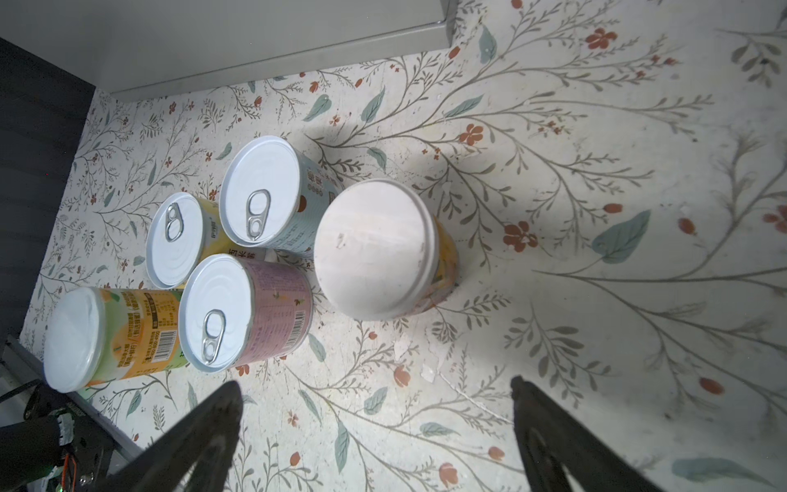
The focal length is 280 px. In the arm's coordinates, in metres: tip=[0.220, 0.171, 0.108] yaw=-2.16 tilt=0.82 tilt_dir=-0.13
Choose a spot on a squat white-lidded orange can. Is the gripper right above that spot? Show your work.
Squat white-lidded orange can: at (374, 251)
Where the gripper would land: (439, 357)
Offset right in the image ≈ -0.011 m
Offset up in the image ≈ 0.053 m
Image right, in the arm's axes = (cos(yaw), sin(yaw)) = (cos(-2.16), sin(-2.16)) = (-0.556, -0.831)
Image up, in the arm's axes = (-sin(yaw), cos(yaw)) = (0.831, -0.556)
Move = offset right × image right + offset up × image up = -0.011 × (-0.556, -0.831) + 0.053 × (0.831, -0.556) = (0.050, -0.020) m
New position = tip + move = (0.220, 0.171) + (0.050, -0.020) = (0.270, 0.151) m
Distance to move = √(0.050² + (-0.020)²) = 0.054 m
Lined up (within 0.02 m)? 0.054 ≥ 0.02, so no
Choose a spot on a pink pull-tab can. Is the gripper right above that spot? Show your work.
Pink pull-tab can: at (255, 306)
Where the gripper would land: (439, 357)
Offset right in the image ≈ -0.103 m
Offset up in the image ≈ 0.031 m
Image right, in the arm's axes = (cos(yaw), sin(yaw)) = (cos(-2.16), sin(-2.16)) = (-0.556, -0.831)
Image up, in the arm's axes = (-sin(yaw), cos(yaw)) = (0.831, -0.556)
Move = offset right × image right + offset up × image up = -0.103 × (-0.556, -0.831) + 0.031 × (0.831, -0.556) = (0.083, 0.068) m
New position = tip + move = (0.220, 0.171) + (0.083, 0.068) = (0.303, 0.239) m
Distance to move = √(0.083² + 0.068²) = 0.107 m
Lined up (within 0.02 m)? 0.107 ≥ 0.02, so no
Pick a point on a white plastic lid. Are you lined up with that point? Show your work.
White plastic lid: at (72, 340)
Where the gripper would land: (439, 357)
Offset right in the image ≈ -0.262 m
Offset up in the image ≈ 0.007 m
Image right, in the arm's axes = (cos(yaw), sin(yaw)) = (cos(-2.16), sin(-2.16)) = (-0.556, -0.831)
Image up, in the arm's axes = (-sin(yaw), cos(yaw)) = (0.831, -0.556)
Move = offset right × image right + offset up × image up = -0.262 × (-0.556, -0.831) + 0.007 × (0.831, -0.556) = (0.151, 0.214) m
New position = tip + move = (0.220, 0.171) + (0.151, 0.214) = (0.371, 0.385) m
Distance to move = √(0.151² + 0.214²) = 0.262 m
Lined up (within 0.02 m)? 0.262 ≥ 0.02, so no
